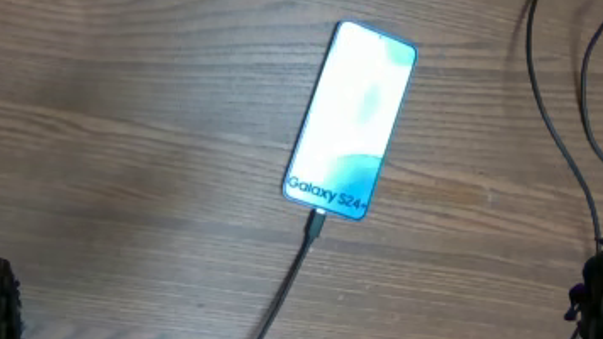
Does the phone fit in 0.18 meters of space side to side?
Yes
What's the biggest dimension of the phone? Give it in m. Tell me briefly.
The physical length of the phone comes to roughly 0.156 meters.
